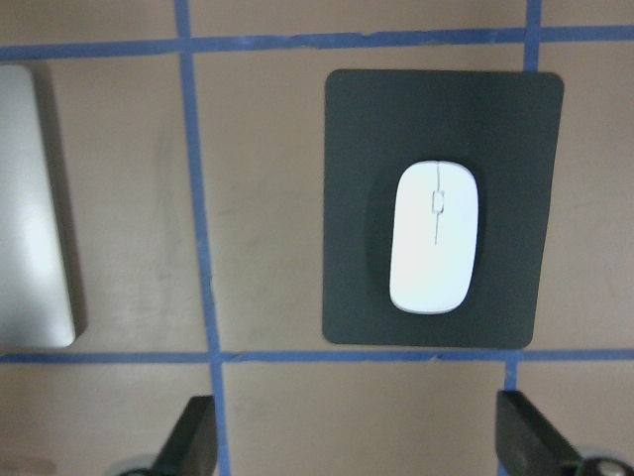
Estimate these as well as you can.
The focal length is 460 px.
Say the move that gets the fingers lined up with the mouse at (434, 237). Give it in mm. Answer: right 69; up 40
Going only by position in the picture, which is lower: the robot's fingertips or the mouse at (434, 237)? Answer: the robot's fingertips
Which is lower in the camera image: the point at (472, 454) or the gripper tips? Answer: the point at (472, 454)
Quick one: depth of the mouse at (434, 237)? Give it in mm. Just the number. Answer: 325
